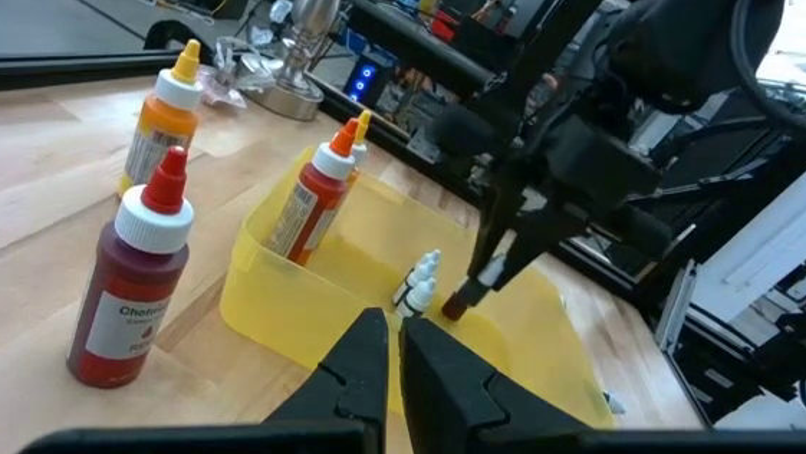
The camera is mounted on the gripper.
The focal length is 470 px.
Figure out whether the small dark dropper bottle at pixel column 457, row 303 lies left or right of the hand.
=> Should be right.
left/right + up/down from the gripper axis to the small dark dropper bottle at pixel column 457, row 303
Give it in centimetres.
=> Move the gripper 7.6 centimetres to the right and 12.4 centimetres down.
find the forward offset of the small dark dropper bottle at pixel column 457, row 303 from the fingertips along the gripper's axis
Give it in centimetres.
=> About 26.4 centimetres along the axis.
